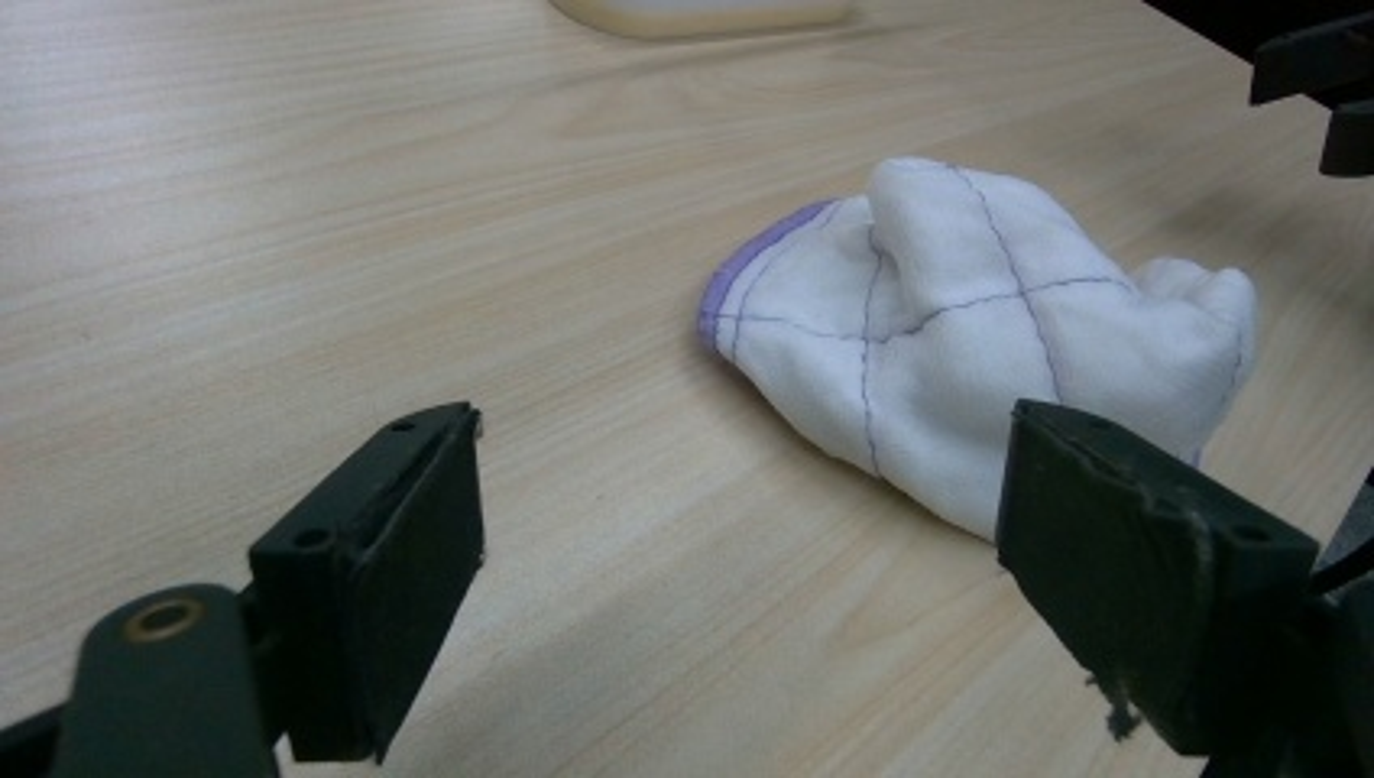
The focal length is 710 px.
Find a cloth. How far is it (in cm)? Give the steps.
Location: (928, 299)
Opposite edges: (741, 249), (1204, 443)
Apparent span = √((1204 − 741)² + (443 − 249)²) = 502 px
Physical span ≈ 12.2 cm
Depth = focal length × physical span / apparent span = 710 × 12.2 / 502 = 17.3 cm
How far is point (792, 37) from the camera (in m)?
0.330
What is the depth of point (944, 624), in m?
0.159
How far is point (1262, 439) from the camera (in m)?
0.232
